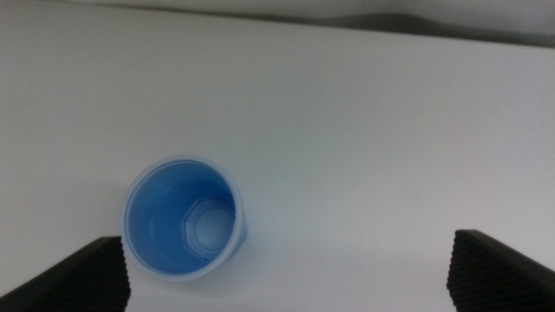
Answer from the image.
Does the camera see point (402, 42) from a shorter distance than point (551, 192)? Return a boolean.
false
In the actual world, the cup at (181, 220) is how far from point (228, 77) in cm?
12.8 cm
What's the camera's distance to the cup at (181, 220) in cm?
30.0 cm
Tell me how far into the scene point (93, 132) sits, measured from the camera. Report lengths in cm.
34.0 cm
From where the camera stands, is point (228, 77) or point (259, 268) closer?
point (259, 268)
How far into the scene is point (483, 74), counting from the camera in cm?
31.5 cm
